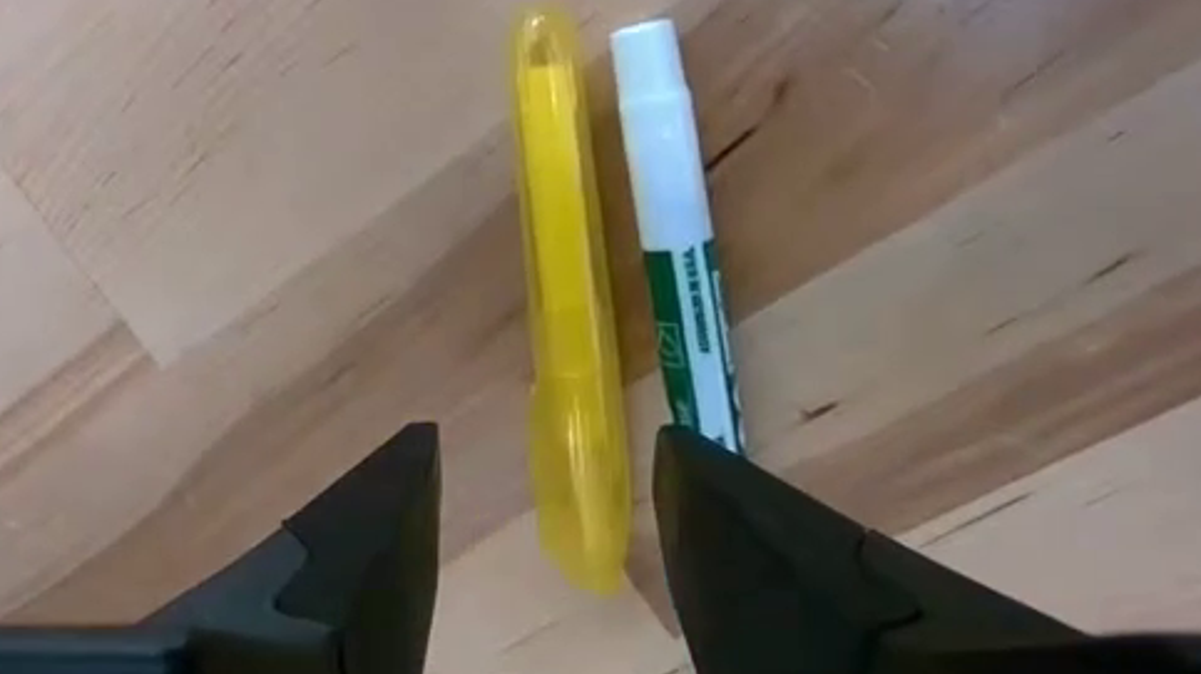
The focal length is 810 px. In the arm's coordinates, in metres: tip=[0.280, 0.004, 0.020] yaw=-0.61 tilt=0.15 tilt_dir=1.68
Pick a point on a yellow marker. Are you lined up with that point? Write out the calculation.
Yellow marker: at (573, 322)
Where the gripper would land: (562, 436)
Error right in the picture: about 0.002 m
Error up in the picture: about 0.018 m
Picture right, in the arm's axes = (cos(yaw), sin(yaw)) = (cos(-0.61), sin(-0.61)) = (0.820, -0.573)
Picture up, in the arm's axes = (-sin(yaw), cos(yaw)) = (0.573, 0.820)
Move = error right * picture right + error up * picture up = 0.002 * (0.820, -0.573) + 0.018 * (0.573, 0.820) = (0.012, 0.014) m
Goal = tip + move = (0.280, 0.004) + (0.012, 0.014) = (0.292, 0.018) m
Distance to move = sqrt(0.012^2 + 0.014^2) = 0.018 m
Lined up (within 0.02 m)? 0.018 < 0.02, so yes
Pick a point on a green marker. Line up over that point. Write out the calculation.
Green marker: at (680, 274)
Where the gripper would land: (562, 436)
Error right in the picture: about 0.016 m
Error up in the picture: about 0.026 m
Picture right, in the arm's axes = (cos(yaw), sin(yaw)) = (cos(-0.61), sin(-0.61)) = (0.820, -0.573)
Picture up, in the arm's axes = (-sin(yaw), cos(yaw)) = (0.573, 0.820)
Move = error right * picture right + error up * picture up = 0.016 * (0.820, -0.573) + 0.026 * (0.573, 0.820) = (0.028, 0.012) m
Goal = tip + move = (0.280, 0.004) + (0.028, 0.012) = (0.308, 0.016) m
Distance to move = sqrt(0.028^2 + 0.012^2) = 0.030 m
Already lined up (within 0.02 m)? 0.030 >= 0.02, so no
